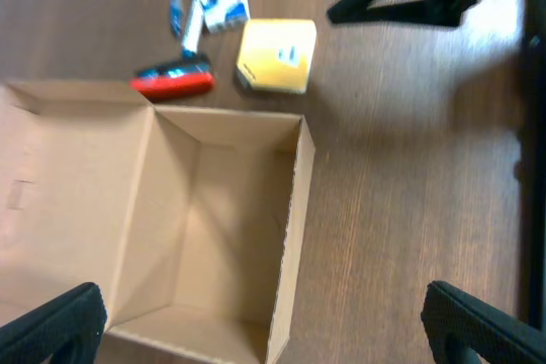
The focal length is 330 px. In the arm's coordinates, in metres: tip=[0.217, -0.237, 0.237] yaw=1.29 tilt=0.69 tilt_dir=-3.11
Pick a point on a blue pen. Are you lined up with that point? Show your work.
Blue pen: pixel (176, 30)
Going straight down, the gripper lands at: (327, 263)
Error right in the picture ≈ -0.177 m
Error up in the picture ≈ 0.282 m
Picture right, in the arm's axes = (cos(yaw), sin(yaw)) = (cos(1.29), sin(1.29)) = (0.277, 0.961)
Picture up, in the arm's axes = (-sin(yaw), cos(yaw)) = (-0.961, 0.277)
Move = error right × picture right + error up × picture up = -0.177 × (0.277, 0.961) + 0.282 × (-0.961, 0.277) = (-0.320, -0.092) m
Target = tip + move = (0.217, -0.237) + (-0.320, -0.092) = (-0.103, -0.329) m
Distance to move = √((-0.320)² + (-0.092)²) = 0.333 m
Lined up (within 0.02 m)? 0.333 ≥ 0.02, so no
